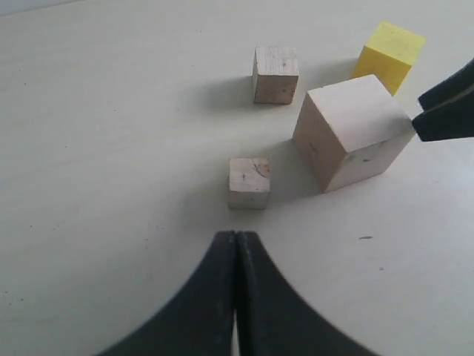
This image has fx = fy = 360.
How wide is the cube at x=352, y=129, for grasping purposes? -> 11.3 cm
